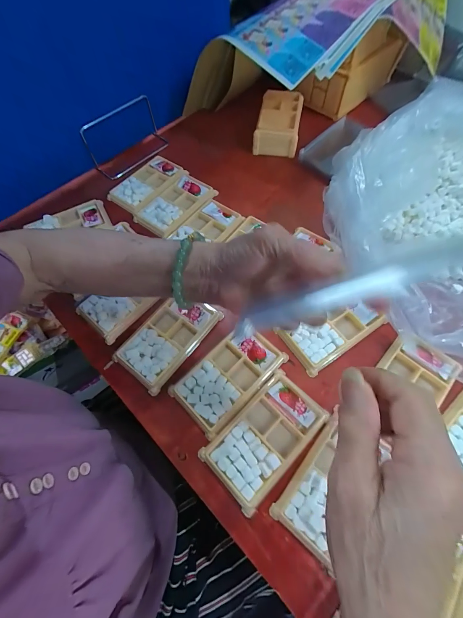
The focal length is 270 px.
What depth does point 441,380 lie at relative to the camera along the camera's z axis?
0.33 meters

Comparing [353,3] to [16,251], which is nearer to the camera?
[16,251]

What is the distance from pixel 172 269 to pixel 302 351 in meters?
0.20

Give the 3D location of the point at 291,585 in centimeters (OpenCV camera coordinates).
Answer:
(5.8, 26.5, 26.1)

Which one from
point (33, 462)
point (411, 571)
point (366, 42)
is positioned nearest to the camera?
point (411, 571)

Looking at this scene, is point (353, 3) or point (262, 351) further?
point (353, 3)

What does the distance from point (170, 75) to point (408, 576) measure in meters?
0.79

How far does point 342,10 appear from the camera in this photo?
1.479ft

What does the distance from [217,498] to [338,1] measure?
2.501 ft

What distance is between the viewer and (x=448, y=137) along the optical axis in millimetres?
427

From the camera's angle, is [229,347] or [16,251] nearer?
[16,251]

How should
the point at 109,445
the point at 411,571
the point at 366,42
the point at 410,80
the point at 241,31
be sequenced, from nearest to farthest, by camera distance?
the point at 411,571 → the point at 109,445 → the point at 241,31 → the point at 366,42 → the point at 410,80

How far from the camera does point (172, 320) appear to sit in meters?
0.38

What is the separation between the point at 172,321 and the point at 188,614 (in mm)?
384

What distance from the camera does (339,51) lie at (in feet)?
1.40

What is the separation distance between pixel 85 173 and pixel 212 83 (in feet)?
1.01

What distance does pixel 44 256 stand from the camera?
26.6 centimetres

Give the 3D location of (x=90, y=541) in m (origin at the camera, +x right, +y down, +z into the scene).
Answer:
(-0.116, 0.192, 0.225)

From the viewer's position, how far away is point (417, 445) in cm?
13.2

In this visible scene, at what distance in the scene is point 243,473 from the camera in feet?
0.97

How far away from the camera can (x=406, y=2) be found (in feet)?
1.60

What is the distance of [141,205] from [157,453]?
1.398 feet

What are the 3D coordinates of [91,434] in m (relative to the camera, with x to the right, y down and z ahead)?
(-0.161, 0.145, 0.314)
